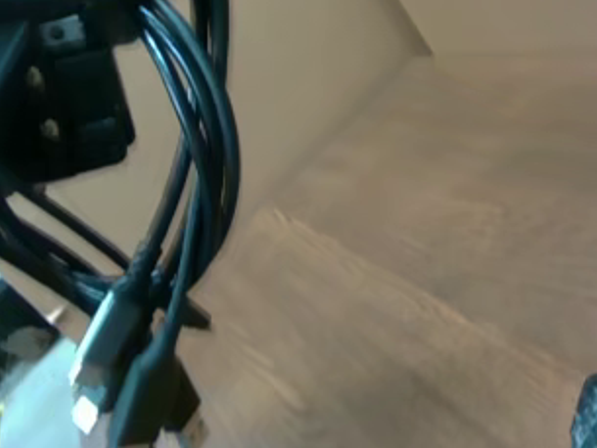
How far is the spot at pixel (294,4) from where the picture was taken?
102 cm.
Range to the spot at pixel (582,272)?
54 cm.
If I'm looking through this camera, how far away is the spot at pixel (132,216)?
99 cm.
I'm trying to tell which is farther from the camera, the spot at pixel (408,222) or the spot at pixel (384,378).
The spot at pixel (408,222).
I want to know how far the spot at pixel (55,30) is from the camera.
24 cm.
